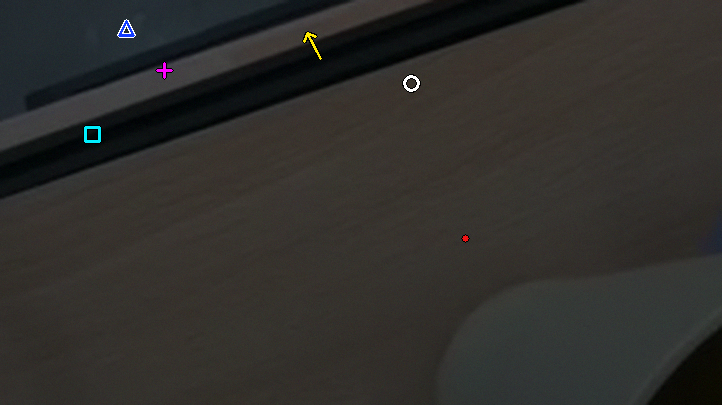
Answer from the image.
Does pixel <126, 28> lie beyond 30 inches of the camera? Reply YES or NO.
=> YES.
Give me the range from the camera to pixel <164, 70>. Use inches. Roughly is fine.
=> 16 inches.
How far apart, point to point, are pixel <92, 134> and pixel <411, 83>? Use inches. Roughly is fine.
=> 7 inches.
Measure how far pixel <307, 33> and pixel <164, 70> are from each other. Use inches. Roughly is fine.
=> 3 inches.
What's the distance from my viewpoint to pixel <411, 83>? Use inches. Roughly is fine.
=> 10 inches.
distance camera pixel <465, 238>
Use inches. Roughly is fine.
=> 9 inches.
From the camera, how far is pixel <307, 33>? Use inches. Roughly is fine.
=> 16 inches.
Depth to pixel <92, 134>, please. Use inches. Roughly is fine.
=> 15 inches.
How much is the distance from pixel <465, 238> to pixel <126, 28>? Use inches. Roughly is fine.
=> 51 inches.
